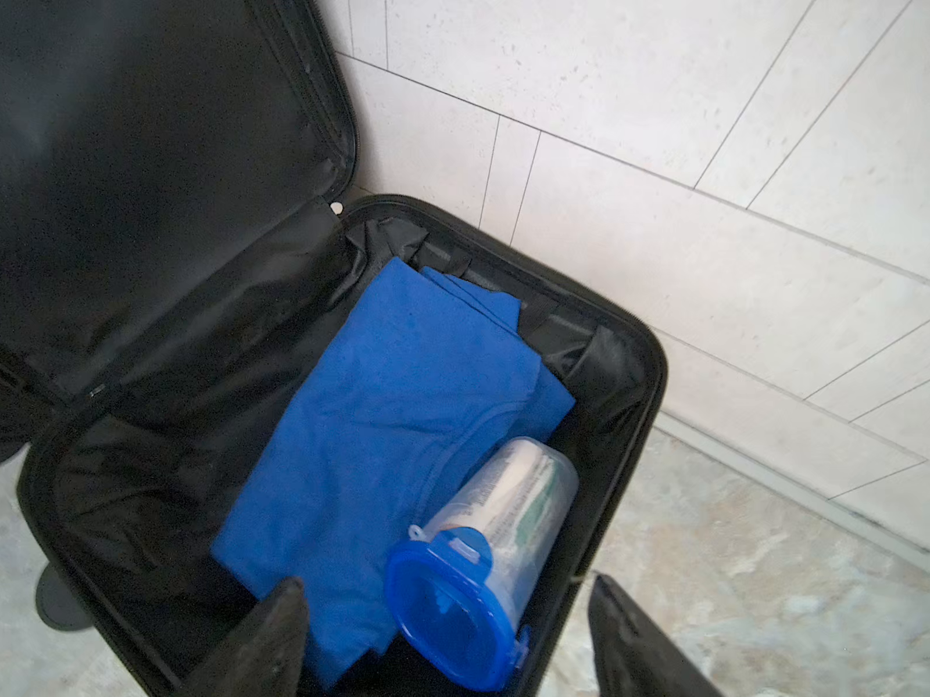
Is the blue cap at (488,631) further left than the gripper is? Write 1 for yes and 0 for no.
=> 0
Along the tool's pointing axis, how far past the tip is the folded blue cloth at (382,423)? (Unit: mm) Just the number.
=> 191
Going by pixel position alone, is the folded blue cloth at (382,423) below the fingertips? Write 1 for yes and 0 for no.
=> 0
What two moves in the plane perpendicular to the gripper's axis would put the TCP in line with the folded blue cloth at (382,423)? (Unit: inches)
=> left 1.5 / down 3.1
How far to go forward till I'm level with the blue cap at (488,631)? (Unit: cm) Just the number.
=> 6.7
